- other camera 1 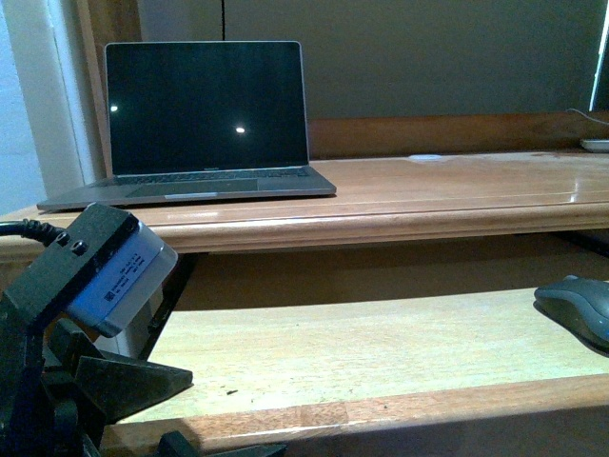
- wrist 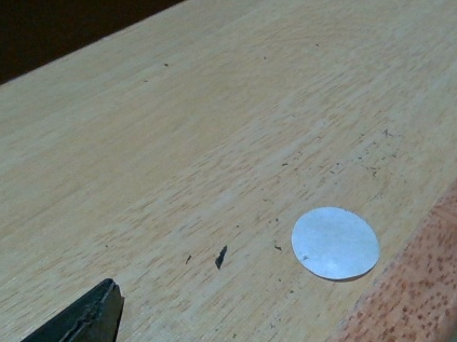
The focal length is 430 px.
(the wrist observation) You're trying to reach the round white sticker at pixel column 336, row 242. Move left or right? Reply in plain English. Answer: I'd say right.
